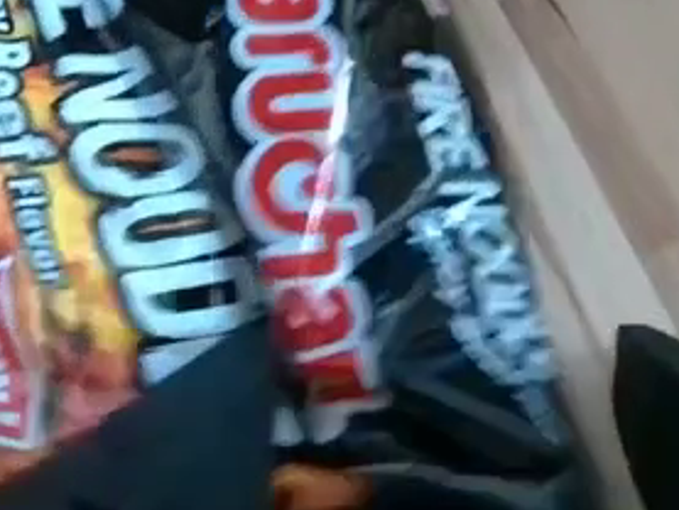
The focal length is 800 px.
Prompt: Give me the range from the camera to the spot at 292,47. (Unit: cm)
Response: 10.9 centimetres

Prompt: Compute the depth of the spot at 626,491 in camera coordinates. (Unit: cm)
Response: 10.4 centimetres

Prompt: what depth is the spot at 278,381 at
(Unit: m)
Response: 0.096 metres

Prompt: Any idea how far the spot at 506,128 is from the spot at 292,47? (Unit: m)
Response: 0.038 metres

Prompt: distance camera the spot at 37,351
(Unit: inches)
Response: 4.3 inches

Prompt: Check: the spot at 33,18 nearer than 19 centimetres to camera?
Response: Yes

